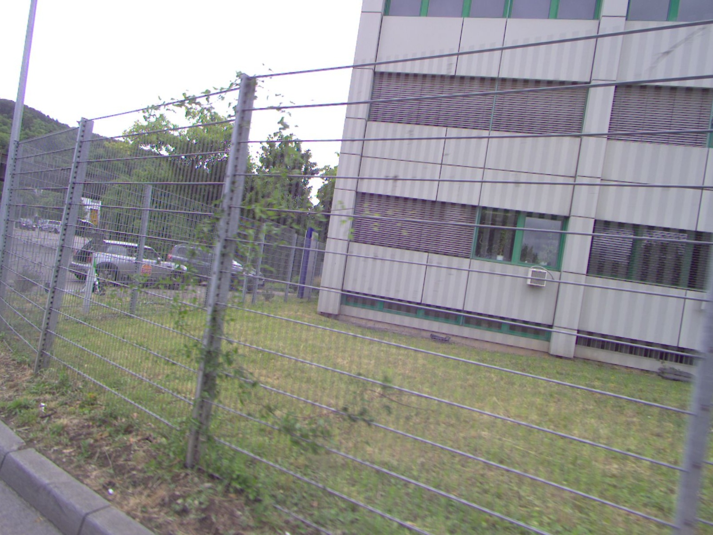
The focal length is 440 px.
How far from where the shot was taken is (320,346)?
7.56 metres

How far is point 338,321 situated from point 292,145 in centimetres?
1254

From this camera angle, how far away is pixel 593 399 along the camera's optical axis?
21.9 ft

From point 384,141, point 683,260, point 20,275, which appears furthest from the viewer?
point 683,260

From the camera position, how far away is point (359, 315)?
1510cm

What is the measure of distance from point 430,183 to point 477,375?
5.84 metres

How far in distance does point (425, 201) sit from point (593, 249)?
5.40 metres

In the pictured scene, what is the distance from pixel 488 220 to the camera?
56.3ft

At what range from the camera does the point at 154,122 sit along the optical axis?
3.65 meters

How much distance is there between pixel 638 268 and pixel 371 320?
833 cm

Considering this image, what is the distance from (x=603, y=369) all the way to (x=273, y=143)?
12.7 m

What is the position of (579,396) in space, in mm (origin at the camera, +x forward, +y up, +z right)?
(6817, -1945, 3497)

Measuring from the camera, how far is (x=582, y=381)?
8.96 m

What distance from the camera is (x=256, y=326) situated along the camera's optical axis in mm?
9344

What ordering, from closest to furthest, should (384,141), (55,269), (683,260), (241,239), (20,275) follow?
(384,141) → (241,239) → (55,269) → (20,275) → (683,260)

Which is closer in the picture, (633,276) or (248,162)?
(248,162)

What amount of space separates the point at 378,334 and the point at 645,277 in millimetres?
8211

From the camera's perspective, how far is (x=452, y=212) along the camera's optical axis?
14.5 metres

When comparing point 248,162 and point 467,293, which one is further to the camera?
point 467,293

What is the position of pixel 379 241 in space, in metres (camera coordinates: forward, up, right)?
(15.14, 0.85, 0.77)

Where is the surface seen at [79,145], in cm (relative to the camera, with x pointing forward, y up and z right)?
(431, 114, -269)

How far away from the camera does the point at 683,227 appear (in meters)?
12.8

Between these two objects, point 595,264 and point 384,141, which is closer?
point 384,141
